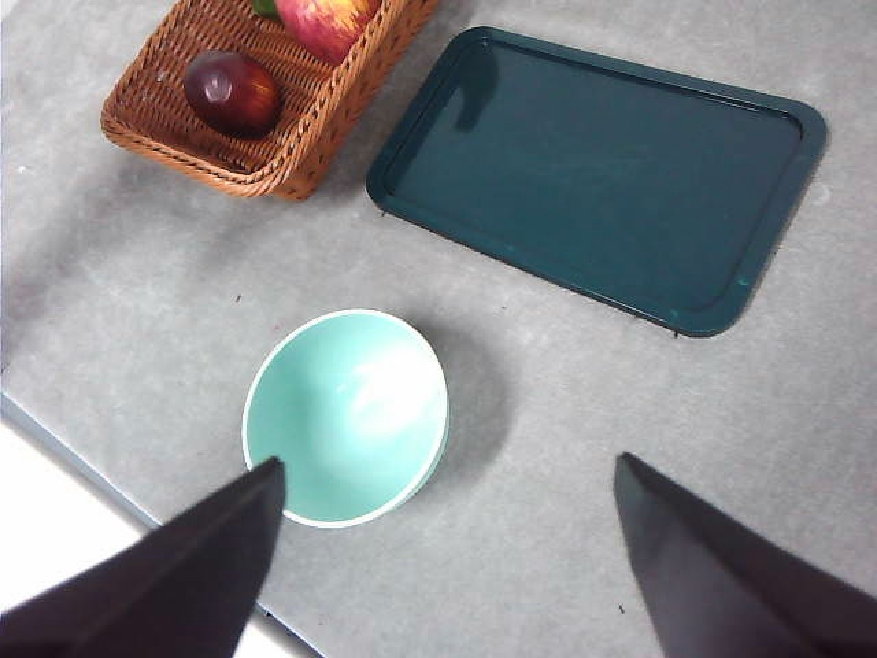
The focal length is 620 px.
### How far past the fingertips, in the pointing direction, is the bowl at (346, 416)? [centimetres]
approximately 24.0 centimetres

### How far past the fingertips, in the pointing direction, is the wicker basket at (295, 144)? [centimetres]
approximately 31.7 centimetres

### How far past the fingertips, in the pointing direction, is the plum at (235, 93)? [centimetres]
approximately 37.9 centimetres

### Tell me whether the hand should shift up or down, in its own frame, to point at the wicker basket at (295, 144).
up

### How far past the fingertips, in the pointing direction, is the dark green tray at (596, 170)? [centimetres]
approximately 30.8 centimetres

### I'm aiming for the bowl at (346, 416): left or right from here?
left

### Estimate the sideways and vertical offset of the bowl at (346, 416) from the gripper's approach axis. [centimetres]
6.6 centimetres to the left, then 12.2 centimetres down

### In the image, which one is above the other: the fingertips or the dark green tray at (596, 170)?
the dark green tray at (596, 170)

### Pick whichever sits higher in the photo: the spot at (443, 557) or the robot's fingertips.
the robot's fingertips

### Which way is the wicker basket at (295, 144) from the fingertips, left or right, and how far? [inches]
4.0 inches to the left

